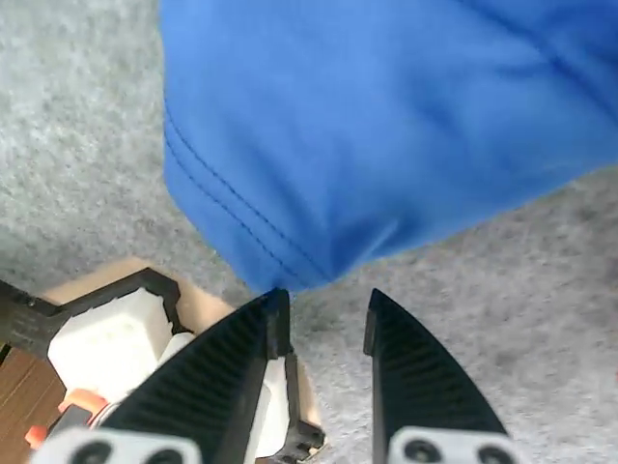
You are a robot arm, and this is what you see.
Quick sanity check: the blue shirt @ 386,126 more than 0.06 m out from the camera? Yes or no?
yes
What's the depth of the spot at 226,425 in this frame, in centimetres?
8.2 cm, roughly.
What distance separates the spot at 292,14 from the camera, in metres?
Estimated at 0.108 m.
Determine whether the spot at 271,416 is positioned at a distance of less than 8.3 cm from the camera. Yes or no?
no
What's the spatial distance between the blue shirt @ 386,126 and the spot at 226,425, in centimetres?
Approximately 8.3 cm.
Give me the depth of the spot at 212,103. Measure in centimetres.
12.5 cm, roughly.
